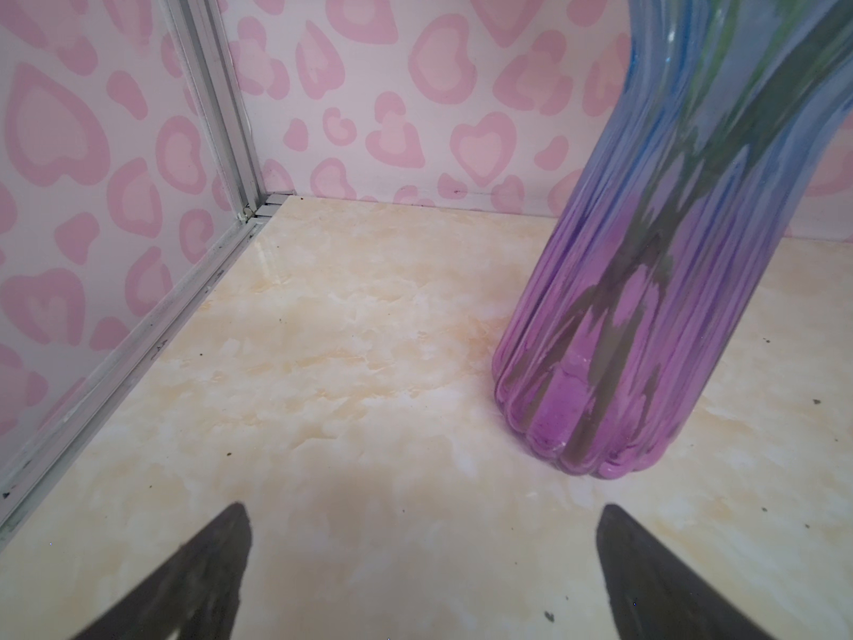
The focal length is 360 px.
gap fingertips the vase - 13.8cm
